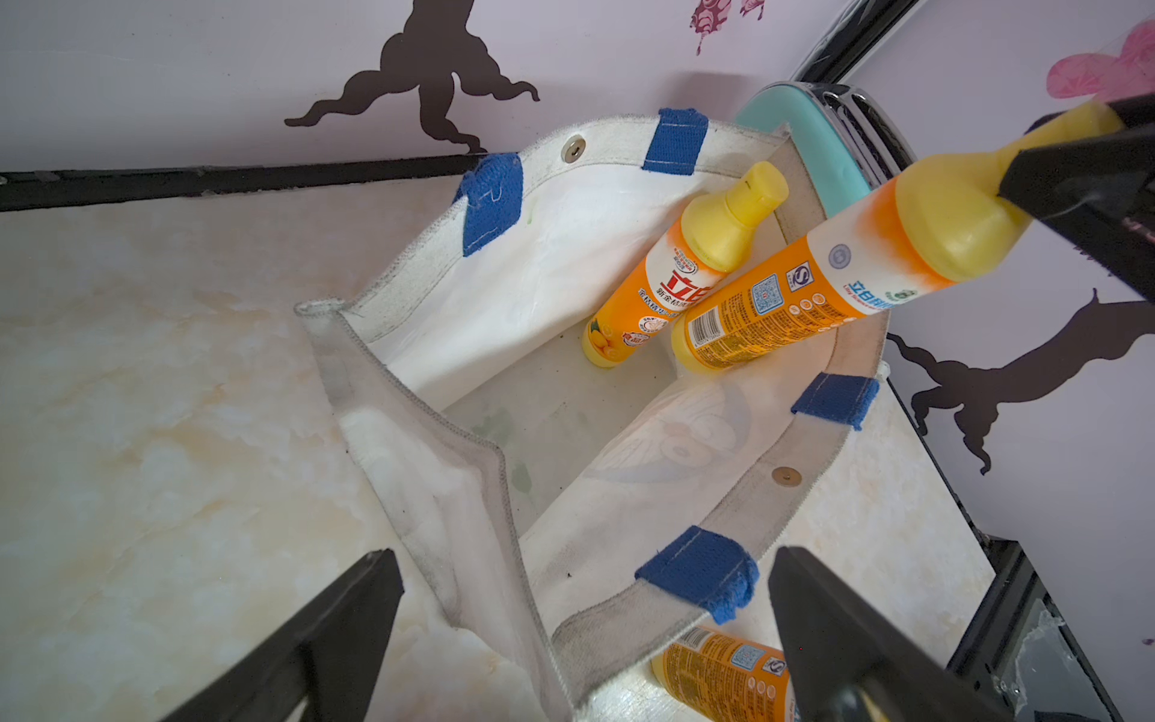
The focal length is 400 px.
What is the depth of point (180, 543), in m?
0.262
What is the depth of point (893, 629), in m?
0.065
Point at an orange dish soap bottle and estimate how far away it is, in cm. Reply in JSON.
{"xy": [699, 251], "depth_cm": 26.9}
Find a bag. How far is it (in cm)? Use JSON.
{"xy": [651, 462], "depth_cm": 24.2}
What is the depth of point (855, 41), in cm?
62.6
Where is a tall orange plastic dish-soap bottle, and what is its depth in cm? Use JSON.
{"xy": [932, 231], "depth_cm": 16.7}
